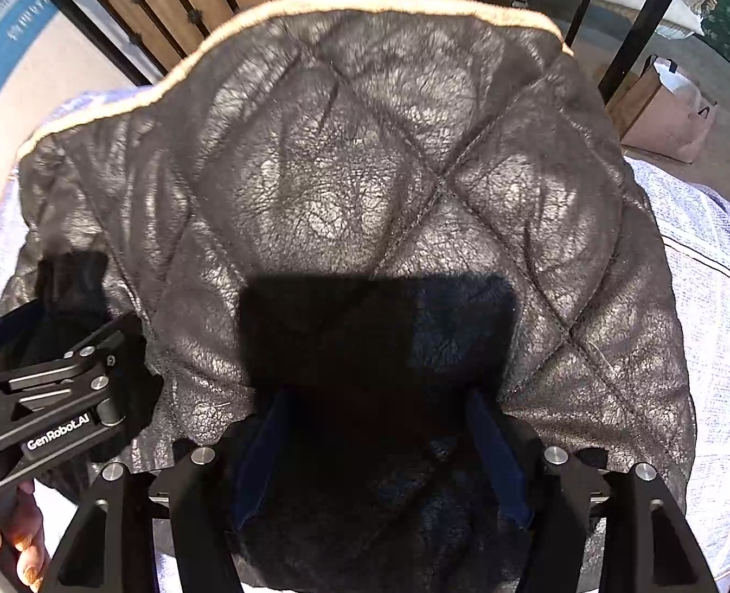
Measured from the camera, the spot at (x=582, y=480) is 0.061 metres away.
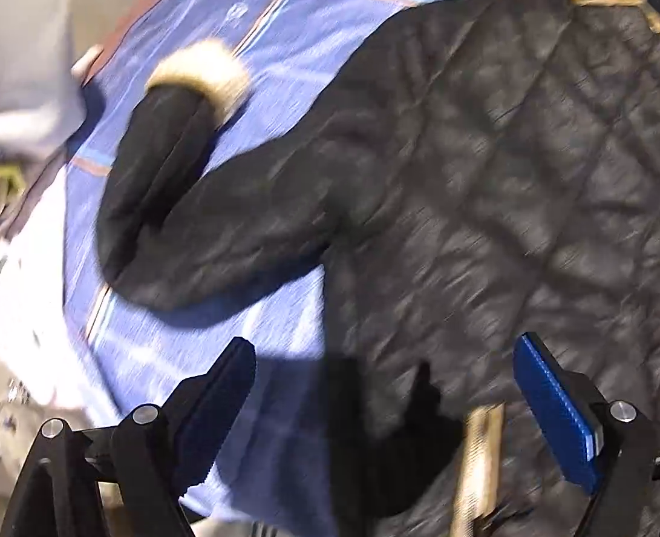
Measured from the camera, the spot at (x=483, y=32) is 0.269 metres away.
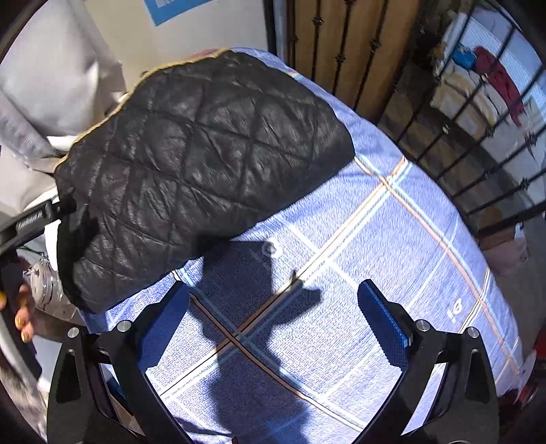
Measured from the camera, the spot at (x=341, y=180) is 0.322 metres away.
